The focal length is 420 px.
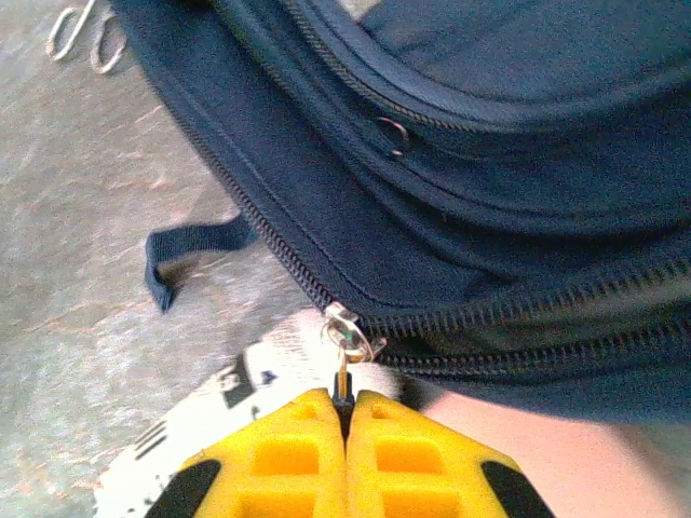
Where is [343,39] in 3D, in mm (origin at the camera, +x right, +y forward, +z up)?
(-2, 164, 85)

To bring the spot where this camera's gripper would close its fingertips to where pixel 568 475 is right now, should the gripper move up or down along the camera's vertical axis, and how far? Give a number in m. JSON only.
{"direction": "down", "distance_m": 0.029}

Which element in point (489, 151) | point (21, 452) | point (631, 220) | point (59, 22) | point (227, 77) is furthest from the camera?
point (59, 22)

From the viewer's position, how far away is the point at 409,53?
0.187 m

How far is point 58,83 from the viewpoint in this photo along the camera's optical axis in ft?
1.086

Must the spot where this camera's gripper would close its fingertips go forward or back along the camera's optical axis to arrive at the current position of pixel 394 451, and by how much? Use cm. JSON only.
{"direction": "back", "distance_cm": 2.2}

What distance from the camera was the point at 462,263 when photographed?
14.8 cm

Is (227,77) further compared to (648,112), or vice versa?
(227,77)

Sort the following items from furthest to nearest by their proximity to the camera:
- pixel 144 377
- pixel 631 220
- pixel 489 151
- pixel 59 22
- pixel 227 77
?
1. pixel 59 22
2. pixel 144 377
3. pixel 227 77
4. pixel 489 151
5. pixel 631 220

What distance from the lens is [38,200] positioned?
1.031 feet

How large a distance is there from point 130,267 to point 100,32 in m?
0.194

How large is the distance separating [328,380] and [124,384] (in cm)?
15.6

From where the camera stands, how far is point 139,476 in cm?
17.8

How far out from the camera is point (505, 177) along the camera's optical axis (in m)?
0.156

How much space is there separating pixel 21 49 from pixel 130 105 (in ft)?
0.586

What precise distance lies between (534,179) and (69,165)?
1.028 ft

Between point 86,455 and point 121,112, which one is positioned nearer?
point 86,455

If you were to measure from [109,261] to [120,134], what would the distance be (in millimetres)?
88

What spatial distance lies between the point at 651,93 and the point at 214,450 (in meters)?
0.168

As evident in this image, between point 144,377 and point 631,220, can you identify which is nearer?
point 631,220

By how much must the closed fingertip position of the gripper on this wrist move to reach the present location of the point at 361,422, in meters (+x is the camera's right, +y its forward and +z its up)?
(0.002, -0.018, 0.005)

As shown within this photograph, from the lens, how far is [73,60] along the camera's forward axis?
0.327 metres

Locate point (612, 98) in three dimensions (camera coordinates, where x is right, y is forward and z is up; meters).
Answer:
(0.091, 0.144, 0.054)

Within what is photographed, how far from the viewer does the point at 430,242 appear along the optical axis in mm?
152

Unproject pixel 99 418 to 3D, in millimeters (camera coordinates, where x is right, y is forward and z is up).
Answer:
(-147, 246, -96)

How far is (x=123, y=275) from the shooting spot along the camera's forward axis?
0.848ft

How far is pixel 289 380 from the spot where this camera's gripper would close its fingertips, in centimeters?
6.7
